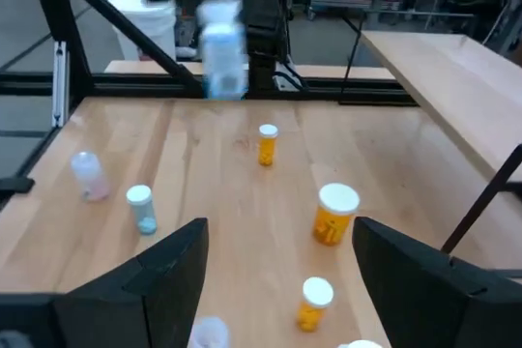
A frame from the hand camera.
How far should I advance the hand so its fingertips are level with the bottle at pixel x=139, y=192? 22.0 centimeters
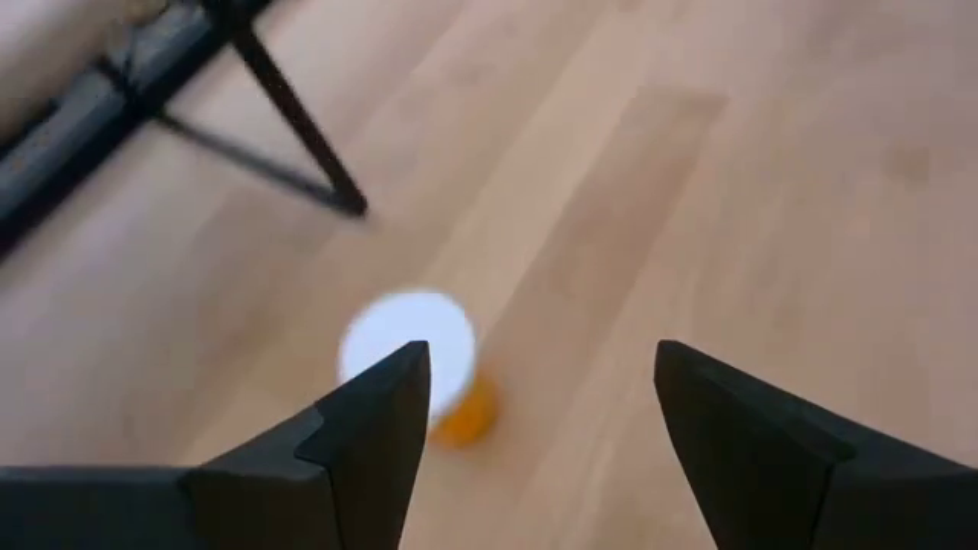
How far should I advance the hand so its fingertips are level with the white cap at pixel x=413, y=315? 5.2 centimeters
